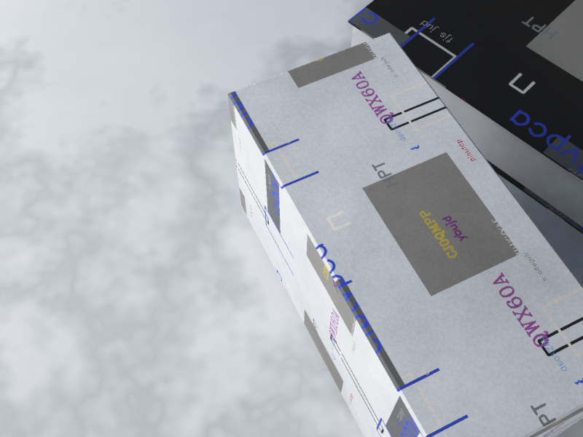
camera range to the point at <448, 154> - 8.7 in
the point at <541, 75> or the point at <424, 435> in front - the point at <424, 435>
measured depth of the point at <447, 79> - 11.6 in
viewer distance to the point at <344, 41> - 13.5 in
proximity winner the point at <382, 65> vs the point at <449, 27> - the point at <382, 65>
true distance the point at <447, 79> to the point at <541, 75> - 1.6 in
